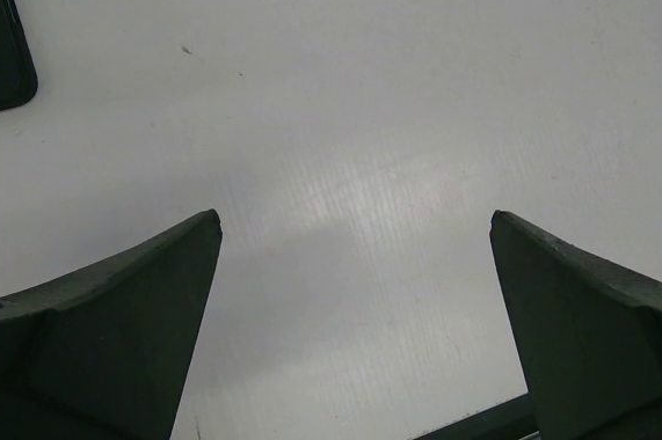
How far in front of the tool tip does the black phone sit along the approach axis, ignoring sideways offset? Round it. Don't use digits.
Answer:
Twelve centimetres.
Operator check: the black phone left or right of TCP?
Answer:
Left.
